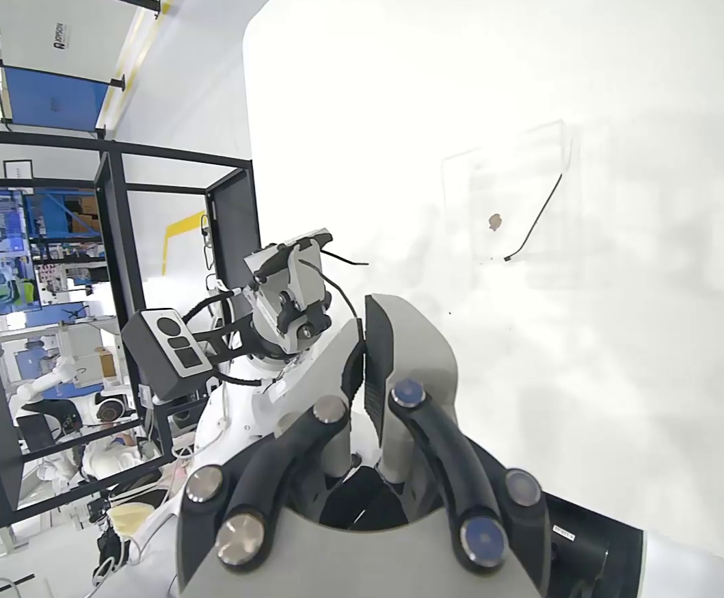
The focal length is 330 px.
Find the difference in distance from the camera, the spot at (221, 44) versus the spot at (662, 165). Answer: Approximately 1401 mm
How far into the scene is the spot at (219, 506), counting from the camera? Answer: Approximately 65 mm
Roughly how far is the spot at (662, 165) from the spot at (221, 44) in the actual scene? Answer: Approximately 2064 mm
From this vantage point, how far off is the spot at (491, 421)? Answer: Approximately 323 mm
For this image, is the camera closer to the spot at (141, 241) or not, when compared with the spot at (356, 344)? (Y/N) Answer: N
I want to know how far the spot at (686, 175) is from the spot at (141, 241). Answer: Approximately 4004 mm
